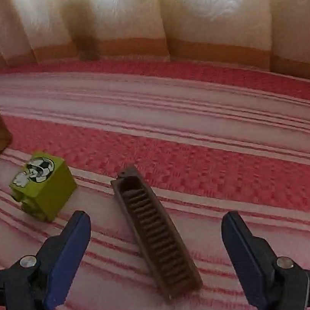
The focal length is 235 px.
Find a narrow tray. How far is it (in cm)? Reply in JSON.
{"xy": [156, 236], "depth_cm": 12.0}
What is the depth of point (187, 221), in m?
0.142
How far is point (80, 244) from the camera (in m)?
0.095
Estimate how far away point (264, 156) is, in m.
0.174
